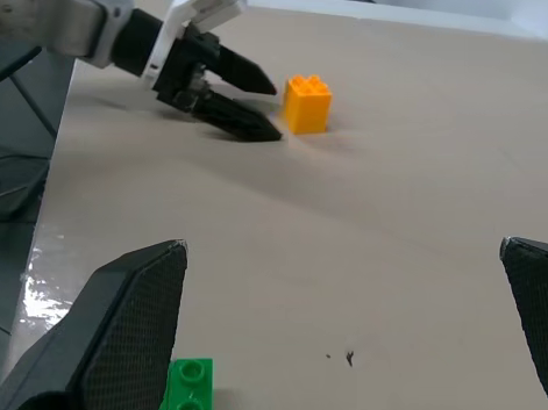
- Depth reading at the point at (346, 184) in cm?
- Approx. 34.4 cm.
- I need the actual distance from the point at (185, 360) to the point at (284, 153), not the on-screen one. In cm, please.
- Approx. 22.2 cm.
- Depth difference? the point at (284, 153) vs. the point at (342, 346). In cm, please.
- Approx. 13.7 cm.
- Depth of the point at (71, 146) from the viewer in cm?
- Approx. 33.1 cm.
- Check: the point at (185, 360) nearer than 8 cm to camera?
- No.
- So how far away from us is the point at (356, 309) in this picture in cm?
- Approx. 24.9 cm.
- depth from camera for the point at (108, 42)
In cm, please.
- Approx. 35.0 cm.
